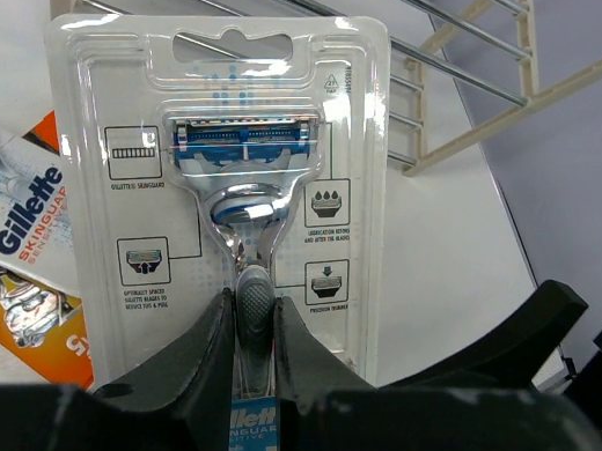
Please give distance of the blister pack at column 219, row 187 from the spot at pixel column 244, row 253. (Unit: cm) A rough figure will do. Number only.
2
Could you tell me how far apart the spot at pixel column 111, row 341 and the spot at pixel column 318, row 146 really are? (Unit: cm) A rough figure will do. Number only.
9
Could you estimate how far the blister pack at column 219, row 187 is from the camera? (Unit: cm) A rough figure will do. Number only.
14
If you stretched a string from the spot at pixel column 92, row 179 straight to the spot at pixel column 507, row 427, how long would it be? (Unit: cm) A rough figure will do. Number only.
13
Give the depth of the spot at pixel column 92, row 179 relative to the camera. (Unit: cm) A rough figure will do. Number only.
13
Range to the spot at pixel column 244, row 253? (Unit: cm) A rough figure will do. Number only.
14
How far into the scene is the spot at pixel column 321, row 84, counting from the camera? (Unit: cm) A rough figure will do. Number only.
14
